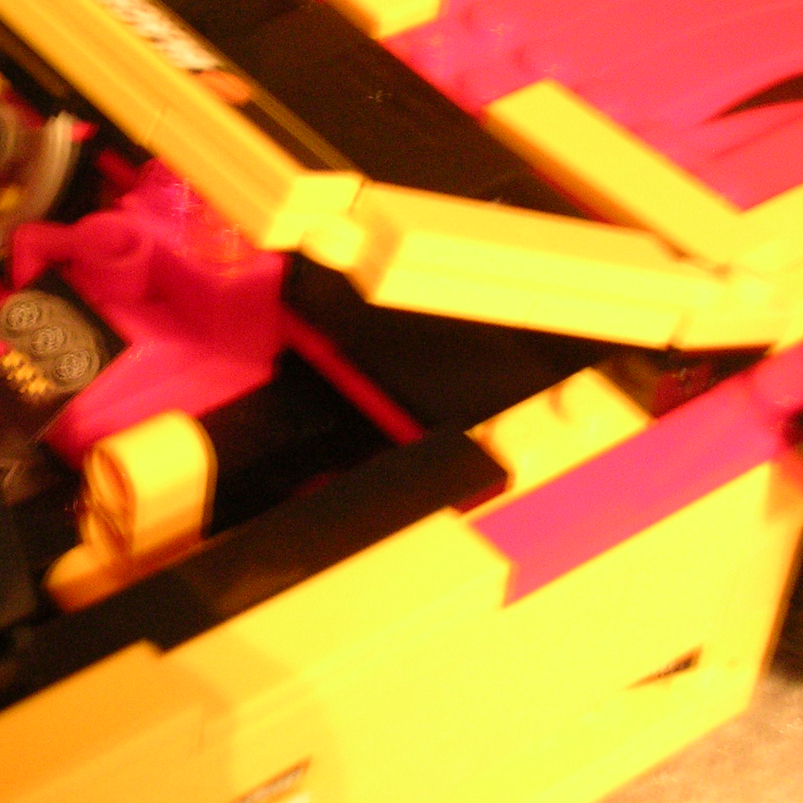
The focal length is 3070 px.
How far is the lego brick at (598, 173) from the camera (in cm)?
30.4
